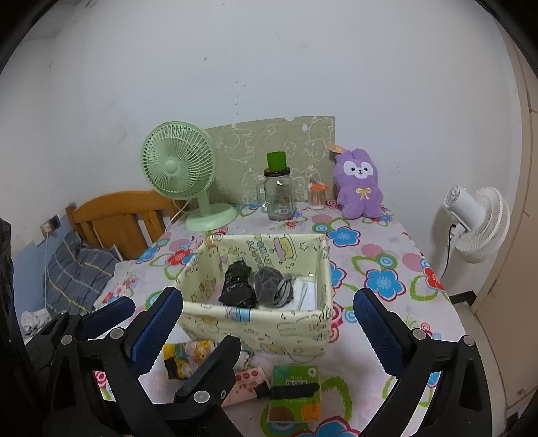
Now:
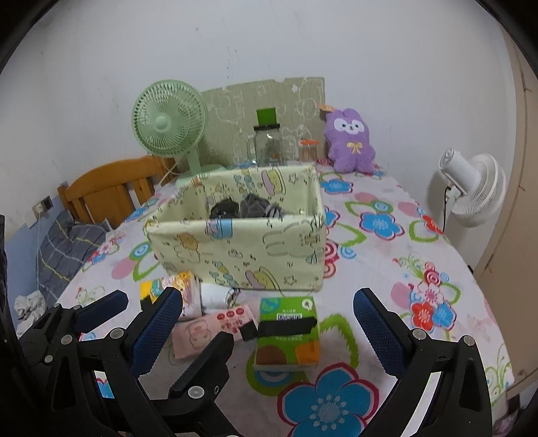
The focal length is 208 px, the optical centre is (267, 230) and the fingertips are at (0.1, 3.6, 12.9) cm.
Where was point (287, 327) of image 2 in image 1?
[294, 390]
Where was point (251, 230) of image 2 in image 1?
[267, 319]
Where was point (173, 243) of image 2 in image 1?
[194, 318]
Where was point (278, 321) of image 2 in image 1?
[287, 386]
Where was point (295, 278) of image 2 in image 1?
[303, 349]
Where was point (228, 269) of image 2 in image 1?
[245, 340]
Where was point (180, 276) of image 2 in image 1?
[201, 344]
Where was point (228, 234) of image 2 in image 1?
[246, 320]
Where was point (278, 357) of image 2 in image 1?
[287, 416]
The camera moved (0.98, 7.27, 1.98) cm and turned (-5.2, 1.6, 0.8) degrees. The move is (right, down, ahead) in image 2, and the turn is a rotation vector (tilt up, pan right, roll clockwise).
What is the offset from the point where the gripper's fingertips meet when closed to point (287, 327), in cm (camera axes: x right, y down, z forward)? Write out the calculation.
In image 1: (294, 390)
Lens distortion: too large to triangulate
Depth by eye ≈ 17.2 cm
Right of the camera ≈ 1.8 cm
Down from the camera ≈ 8.7 cm
From the fingertips = (right, down, depth) − fingertips = (1.8, 8.7, 17.2) − (0.1, 3.6, 12.9) = (1.7, 5.1, 4.3) cm
Between the fingers? no
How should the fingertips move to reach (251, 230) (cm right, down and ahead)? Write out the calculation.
In image 1: (267, 319)
Lens distortion: too large to triangulate
Depth by eye ≈ 18.3 cm
Right of the camera = (x − centre x) × depth / focal length = (251 − 267) × 18.3 / 208 = -1.4 cm
Down from the camera = (y − centre y) × depth / focal length = (230 − 230) × 18.3 / 208 = 0.0 cm
From the fingertips = (right, down, depth) − fingertips = (-1.4, 0.0, 18.3) − (0.1, 3.6, 12.9) = (-1.5, -3.6, 5.4) cm
Between the fingers? no
